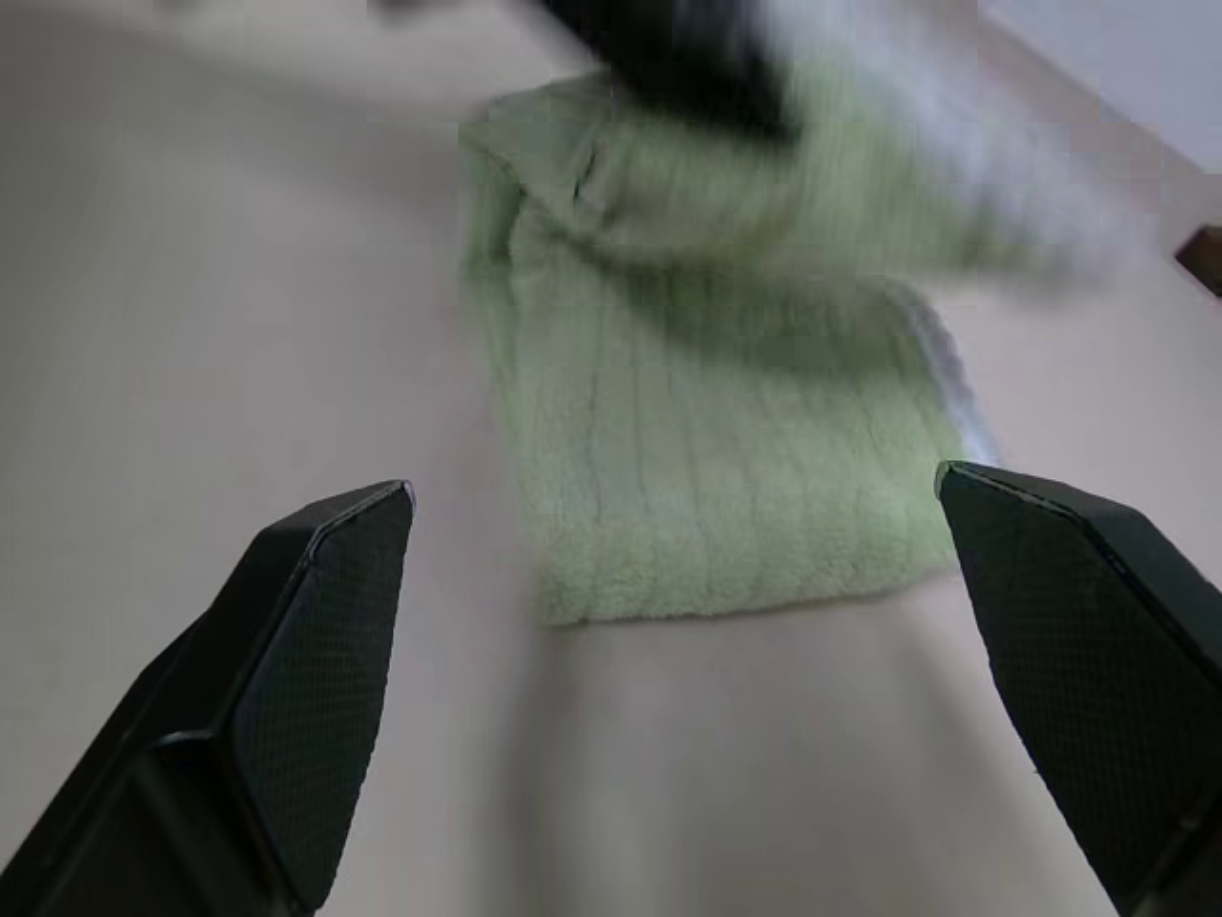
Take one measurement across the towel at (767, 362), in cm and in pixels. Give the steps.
Physical size ≈ 9.7 cm
Edge pixels: (753, 145), (783, 604)
Size in the image = √((783 − 753)² + (604 − 145)²) = 460 px
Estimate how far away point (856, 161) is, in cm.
14.7
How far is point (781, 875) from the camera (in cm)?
13.5
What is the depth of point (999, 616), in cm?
8.8
